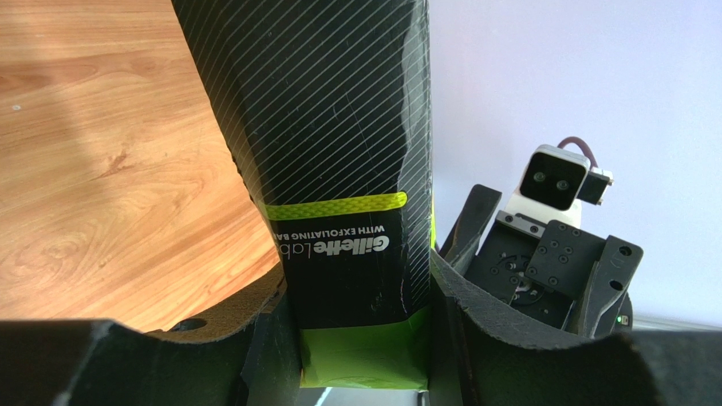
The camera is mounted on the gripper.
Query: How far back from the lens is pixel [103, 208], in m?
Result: Its depth is about 0.252m.
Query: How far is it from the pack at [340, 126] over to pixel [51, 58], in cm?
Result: About 24.4cm.
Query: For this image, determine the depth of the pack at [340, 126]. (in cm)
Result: Maybe 7.4cm.
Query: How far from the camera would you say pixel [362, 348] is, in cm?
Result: Approximately 10.4cm.
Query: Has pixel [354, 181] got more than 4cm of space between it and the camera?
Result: yes
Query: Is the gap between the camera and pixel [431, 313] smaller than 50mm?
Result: no
